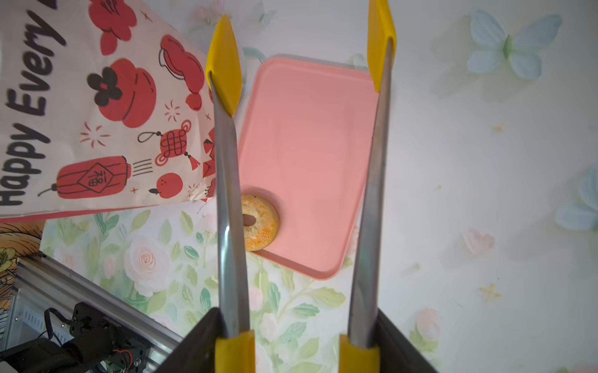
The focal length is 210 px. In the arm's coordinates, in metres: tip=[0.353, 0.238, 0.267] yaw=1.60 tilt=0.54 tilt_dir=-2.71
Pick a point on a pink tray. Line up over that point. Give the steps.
Pink tray: at (308, 126)
Going straight down, the gripper lands at: (330, 234)
Gap right in the image: about -0.035 m
Gap up in the image: about 0.163 m
Image right, in the arm's axes = (cos(yaw), sin(yaw)) = (cos(1.60), sin(1.60)) = (-0.029, 1.000)
Image up, in the arm's axes = (-sin(yaw), cos(yaw)) = (-1.000, -0.029)
Move = gap right * image right + gap up * image up = -0.035 * (-0.029, 1.000) + 0.163 * (-1.000, -0.029) = (-0.162, -0.040) m
New position = tip + move = (0.353, 0.238) + (-0.162, -0.040) = (0.191, 0.198) m
Length of the move = sqrt((-0.162)^2 + (-0.040)^2) = 0.167 m
Lined up to begin with (within 0.02 m)? 0.167 >= 0.02, so no
